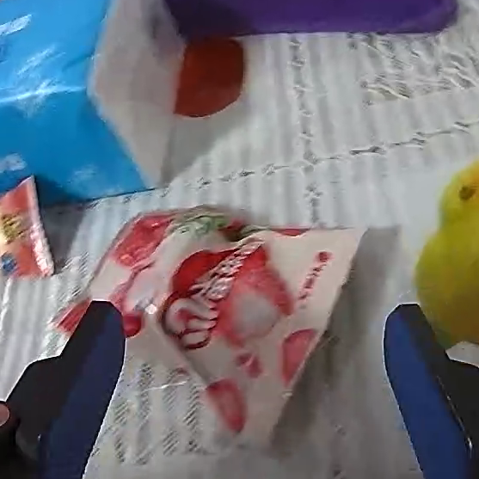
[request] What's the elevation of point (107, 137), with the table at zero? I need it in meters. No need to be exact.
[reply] About 0.03 m
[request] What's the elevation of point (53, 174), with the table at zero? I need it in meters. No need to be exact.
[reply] About 0.02 m
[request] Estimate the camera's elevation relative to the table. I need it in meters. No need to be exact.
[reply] About 0.14 m
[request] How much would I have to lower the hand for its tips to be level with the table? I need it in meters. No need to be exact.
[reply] About 0.02 m
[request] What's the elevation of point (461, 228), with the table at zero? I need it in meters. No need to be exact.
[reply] About 0.00 m
